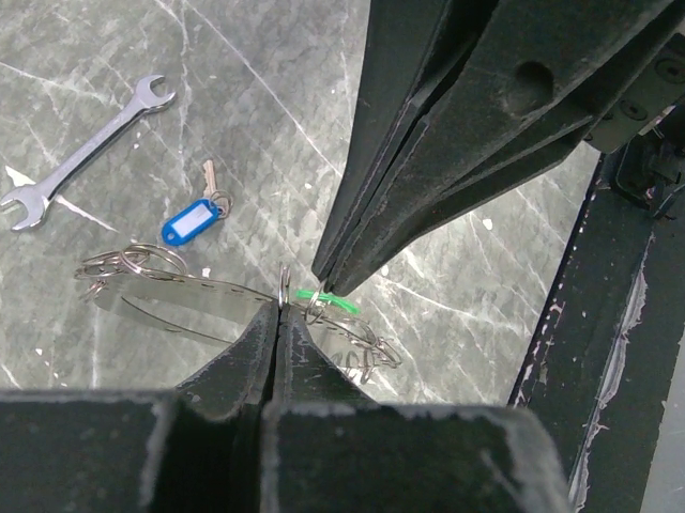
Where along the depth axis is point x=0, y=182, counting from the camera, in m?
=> That's 0.331 m.
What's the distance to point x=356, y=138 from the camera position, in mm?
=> Maybe 108 mm.
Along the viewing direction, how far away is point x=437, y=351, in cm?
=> It's 37.2 cm away.
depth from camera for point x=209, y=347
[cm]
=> 33.3 cm.
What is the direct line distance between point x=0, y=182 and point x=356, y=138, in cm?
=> Somewhere around 34.7 cm.
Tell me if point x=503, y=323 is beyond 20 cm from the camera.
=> yep
